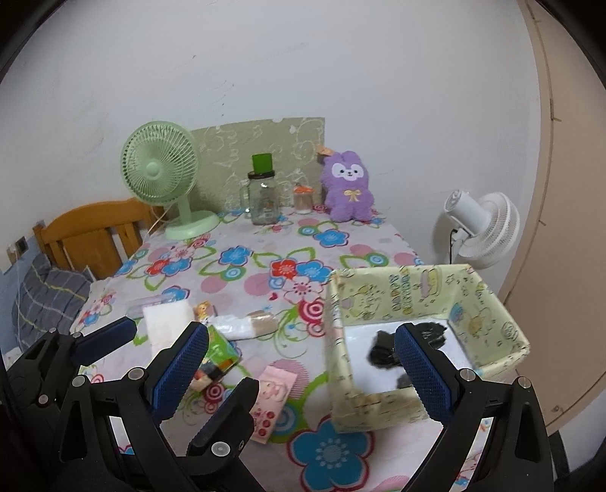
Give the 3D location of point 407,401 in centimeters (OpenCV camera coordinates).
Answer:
(7.5, 10.0, 13.0)

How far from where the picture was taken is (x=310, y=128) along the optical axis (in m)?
0.609

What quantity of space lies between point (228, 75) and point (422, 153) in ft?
2.167

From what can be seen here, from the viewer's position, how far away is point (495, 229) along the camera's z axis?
1.734 feet

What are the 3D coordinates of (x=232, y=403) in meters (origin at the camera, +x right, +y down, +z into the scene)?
(-0.029, 0.061, 0.082)

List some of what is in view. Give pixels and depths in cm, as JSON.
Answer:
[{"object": "yellow fabric box", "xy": [401, 298], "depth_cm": 26.8}, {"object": "floral tablecloth", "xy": [242, 273], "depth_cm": 43.1}]

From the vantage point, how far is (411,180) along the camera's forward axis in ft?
2.297

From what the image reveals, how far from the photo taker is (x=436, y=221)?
78.4 cm

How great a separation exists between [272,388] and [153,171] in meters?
0.494

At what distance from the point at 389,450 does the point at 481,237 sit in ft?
2.285

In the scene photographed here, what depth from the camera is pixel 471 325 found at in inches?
8.93

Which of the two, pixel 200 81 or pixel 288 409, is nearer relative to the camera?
pixel 288 409

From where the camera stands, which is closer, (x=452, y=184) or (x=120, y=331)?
(x=120, y=331)

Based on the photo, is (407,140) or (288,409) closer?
(288,409)

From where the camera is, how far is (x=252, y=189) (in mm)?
567

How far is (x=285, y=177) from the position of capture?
687mm

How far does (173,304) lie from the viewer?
27.4cm

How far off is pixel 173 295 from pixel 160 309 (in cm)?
9.0
